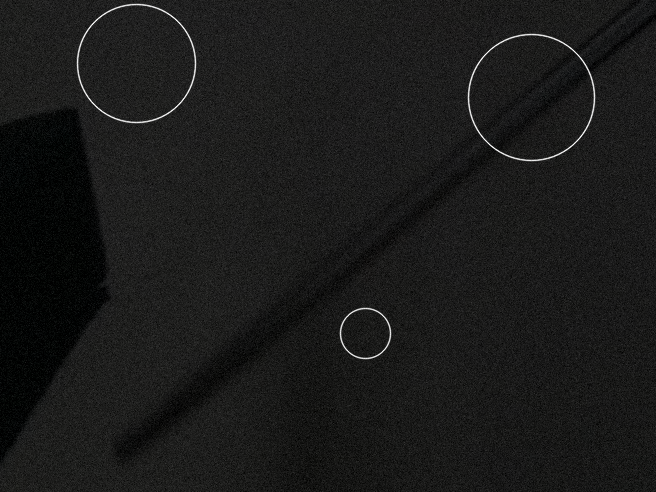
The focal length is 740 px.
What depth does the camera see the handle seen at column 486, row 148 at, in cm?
The camera is 17.6 cm from the handle seen at column 486, row 148.
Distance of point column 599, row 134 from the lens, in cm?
Estimated at 17.5 cm.
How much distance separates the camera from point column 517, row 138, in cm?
Maybe 17.6 cm.
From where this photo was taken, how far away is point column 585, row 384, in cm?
Looks like 16.1 cm.
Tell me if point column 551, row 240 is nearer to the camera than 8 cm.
No.
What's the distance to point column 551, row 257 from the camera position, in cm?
I'd estimate 16.8 cm.
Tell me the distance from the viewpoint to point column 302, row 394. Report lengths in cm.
It's roughly 16.4 cm from the lens.
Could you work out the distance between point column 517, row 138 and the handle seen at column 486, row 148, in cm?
Just about 0.8 cm.
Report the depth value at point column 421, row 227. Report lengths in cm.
Estimated at 17.2 cm.
